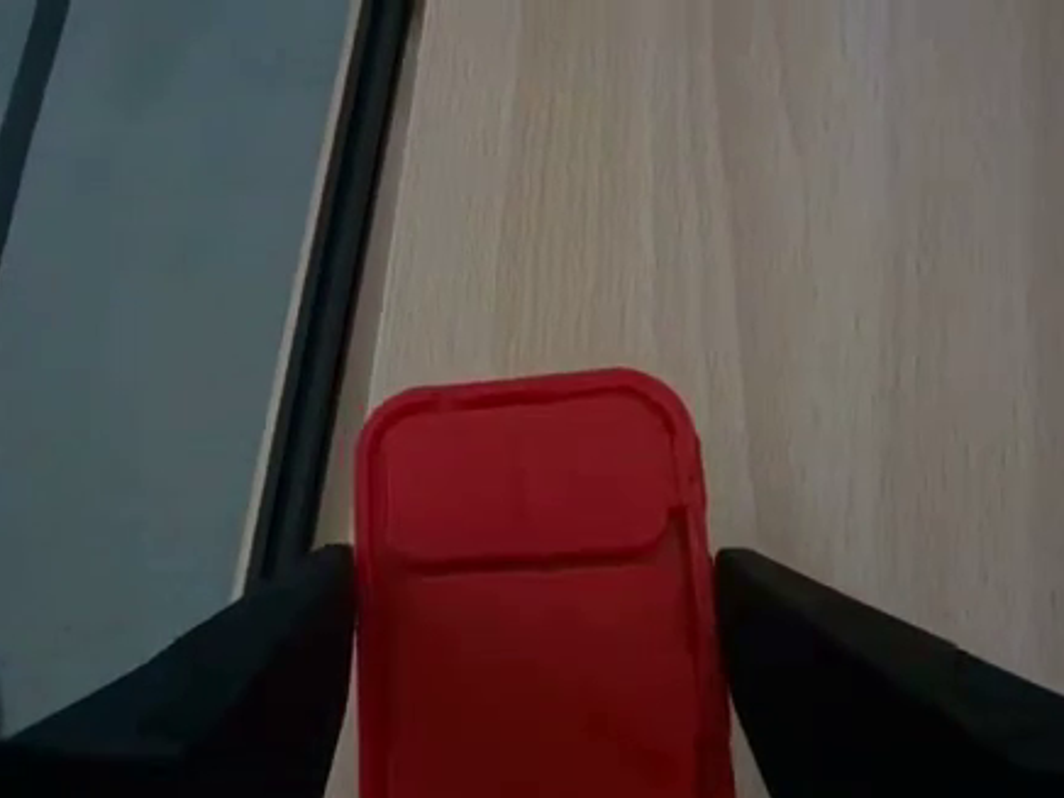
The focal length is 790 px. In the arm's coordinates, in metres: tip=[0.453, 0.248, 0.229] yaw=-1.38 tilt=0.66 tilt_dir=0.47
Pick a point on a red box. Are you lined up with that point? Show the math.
Red box: at (540, 621)
Where the gripper would land if lowered straight down: (540, 584)
Offset right in the picture ≈ 0.001 m
Offset up in the picture ≈ -0.005 m
Picture right, in the arm's axes = (cos(yaw), sin(yaw)) = (cos(-1.38), sin(-1.38)) = (0.190, -0.982)
Picture up, in the arm's axes = (-sin(yaw), cos(yaw)) = (0.982, 0.190)
Move = offset right × picture right + offset up × picture up = 0.001 × (0.190, -0.982) + (-0.005) × (0.982, 0.190) = (-0.005, -0.002) m
Target = tip + move = (0.453, 0.248) + (-0.005, -0.002) = (0.448, 0.246) m
Length of the move = √((-0.005)² + (-0.002)²) = 0.005 m
Lined up (within 0.02 m)? 0.005 < 0.02, so yes
